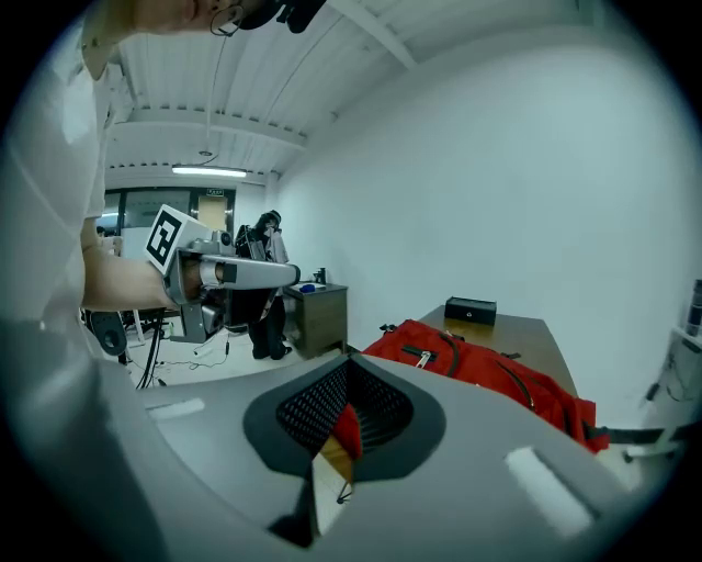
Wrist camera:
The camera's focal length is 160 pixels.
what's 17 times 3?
17 times 3 is 51.
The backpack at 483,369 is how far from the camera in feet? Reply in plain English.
0.7 feet or so.
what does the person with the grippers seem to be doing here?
they seem to be getting ready to handle a red bag on a table using hand-held grippers.
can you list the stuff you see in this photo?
there's a red bag, a small black box, a brown table, a desk, a gripper with a black and white marker, a ceiling light and a couple of people.
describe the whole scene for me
it's an indoor room with a pale wall and a white beamed ceiling, seen through a fisheye camera above a gripper's dark jaws. a red bag lies on a brown table with a black box behind it. on the left someone in a white top holds another gripper, and a person in dark clothes stands further back.
